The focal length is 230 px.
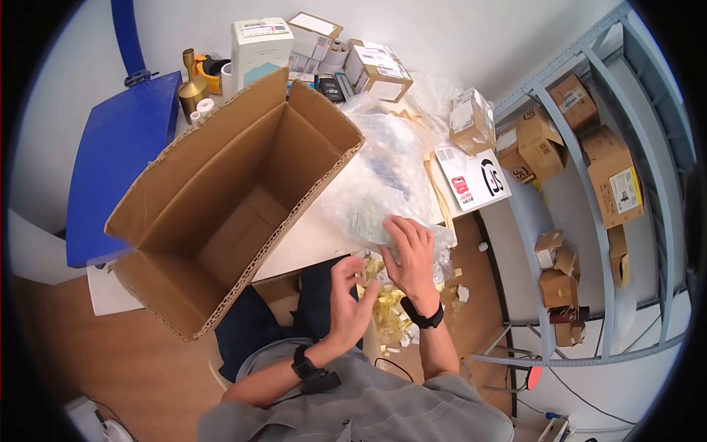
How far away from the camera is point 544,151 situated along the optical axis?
0.643 metres

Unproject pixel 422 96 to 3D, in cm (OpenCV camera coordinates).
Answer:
(23.3, -43.3, 68.4)

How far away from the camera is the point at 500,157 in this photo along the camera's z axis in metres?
0.895

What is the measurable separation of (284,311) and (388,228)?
45.2cm

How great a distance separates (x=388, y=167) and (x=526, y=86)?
82.4 cm

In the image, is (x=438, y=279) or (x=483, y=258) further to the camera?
(x=483, y=258)

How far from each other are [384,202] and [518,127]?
0.904 m

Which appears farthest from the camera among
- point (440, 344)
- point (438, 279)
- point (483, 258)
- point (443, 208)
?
point (483, 258)

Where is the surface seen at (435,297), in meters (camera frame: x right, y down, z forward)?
(0.157, 0.152, 0.408)

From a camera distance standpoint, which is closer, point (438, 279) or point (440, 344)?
point (440, 344)

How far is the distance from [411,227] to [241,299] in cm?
50.8

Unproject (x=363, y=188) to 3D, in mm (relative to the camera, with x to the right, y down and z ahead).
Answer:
(15, -60, 432)

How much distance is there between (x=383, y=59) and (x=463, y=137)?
33.6cm

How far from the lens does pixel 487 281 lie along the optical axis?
1.488m

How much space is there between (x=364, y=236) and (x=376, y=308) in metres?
0.881

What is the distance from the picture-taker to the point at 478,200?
0.629 m

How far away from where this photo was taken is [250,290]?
0.615 metres

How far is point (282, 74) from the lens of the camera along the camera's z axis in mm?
160

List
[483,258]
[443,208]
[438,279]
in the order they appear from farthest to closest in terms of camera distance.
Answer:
1. [483,258]
2. [438,279]
3. [443,208]

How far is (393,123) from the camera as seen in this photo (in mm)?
514

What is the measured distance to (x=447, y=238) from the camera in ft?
1.511

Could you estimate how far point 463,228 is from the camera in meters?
1.610
